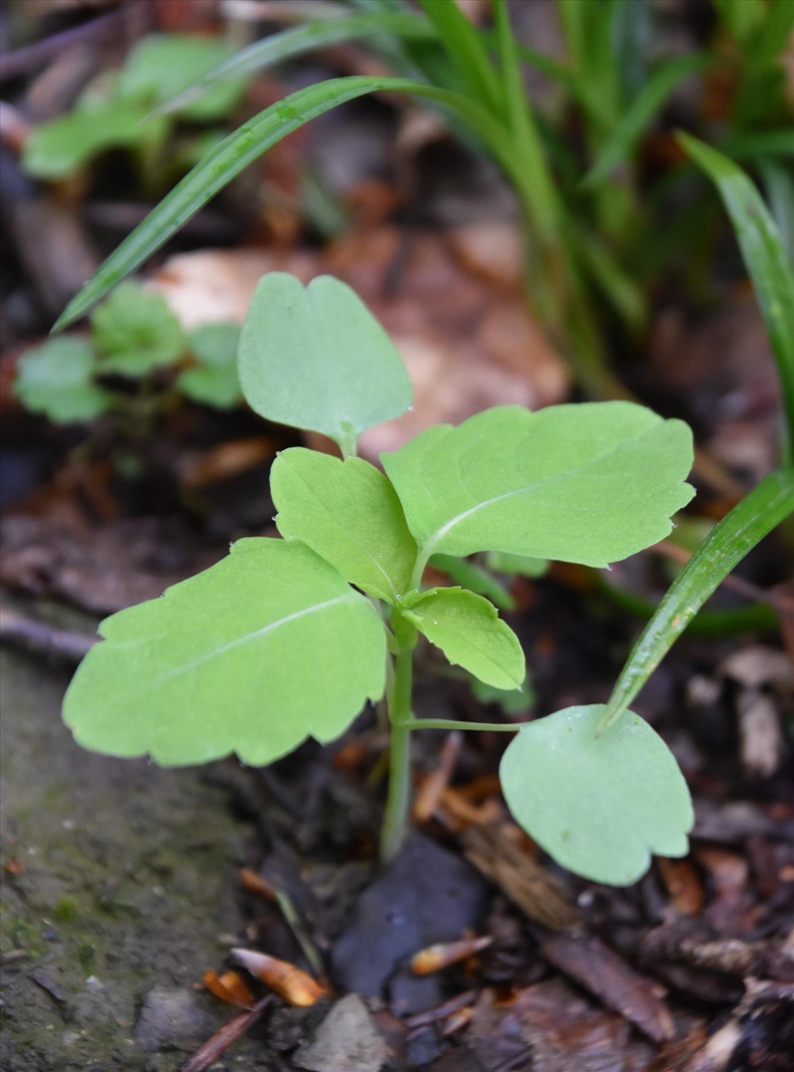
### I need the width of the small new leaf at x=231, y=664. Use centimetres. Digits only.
2.1

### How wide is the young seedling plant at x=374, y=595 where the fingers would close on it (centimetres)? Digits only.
6.5

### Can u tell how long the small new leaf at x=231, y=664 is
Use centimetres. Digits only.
3.5

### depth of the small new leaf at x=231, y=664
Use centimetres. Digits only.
14.7

